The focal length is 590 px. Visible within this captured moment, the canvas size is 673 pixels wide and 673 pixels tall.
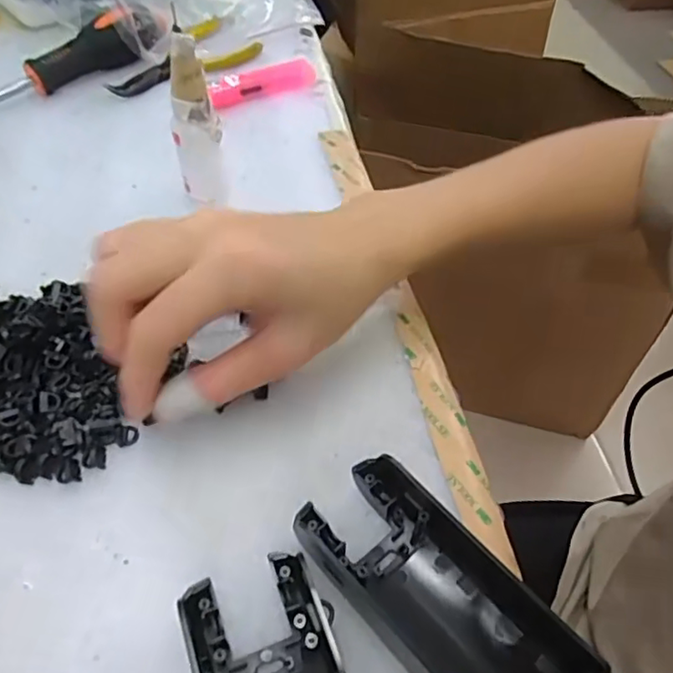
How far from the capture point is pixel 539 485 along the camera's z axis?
1071 mm

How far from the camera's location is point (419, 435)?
0.26 metres

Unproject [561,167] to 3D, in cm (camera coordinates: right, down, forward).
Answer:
(11.6, -8.6, 30.2)

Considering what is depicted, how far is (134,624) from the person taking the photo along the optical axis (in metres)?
0.21

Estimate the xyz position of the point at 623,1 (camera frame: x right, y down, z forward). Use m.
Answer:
(0.932, -1.080, 1.912)

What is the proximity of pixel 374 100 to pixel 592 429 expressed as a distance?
2.345 feet

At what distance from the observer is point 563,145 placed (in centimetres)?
30.7

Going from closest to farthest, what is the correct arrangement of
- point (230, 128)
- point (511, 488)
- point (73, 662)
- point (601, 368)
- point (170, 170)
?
point (73, 662), point (170, 170), point (230, 128), point (601, 368), point (511, 488)

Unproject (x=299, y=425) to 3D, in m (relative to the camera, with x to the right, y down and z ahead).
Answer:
(-0.015, 0.039, 0.256)

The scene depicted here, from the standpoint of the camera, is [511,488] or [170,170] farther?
[511,488]

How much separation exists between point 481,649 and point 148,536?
13.2 cm

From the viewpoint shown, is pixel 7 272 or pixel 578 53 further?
pixel 578 53

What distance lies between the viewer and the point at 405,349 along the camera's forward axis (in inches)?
11.19

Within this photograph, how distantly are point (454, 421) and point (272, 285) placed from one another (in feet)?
0.36

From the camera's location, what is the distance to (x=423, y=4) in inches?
51.44

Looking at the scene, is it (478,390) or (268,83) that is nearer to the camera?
(268,83)

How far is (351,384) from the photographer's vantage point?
268mm

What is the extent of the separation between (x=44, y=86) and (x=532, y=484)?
970 mm

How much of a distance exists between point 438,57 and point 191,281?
88.9 cm

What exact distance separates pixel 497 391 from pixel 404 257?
2.535 ft

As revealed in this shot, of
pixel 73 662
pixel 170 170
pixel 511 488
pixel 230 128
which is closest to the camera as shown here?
pixel 73 662

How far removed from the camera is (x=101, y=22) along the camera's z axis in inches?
17.01

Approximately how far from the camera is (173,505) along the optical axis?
238 millimetres
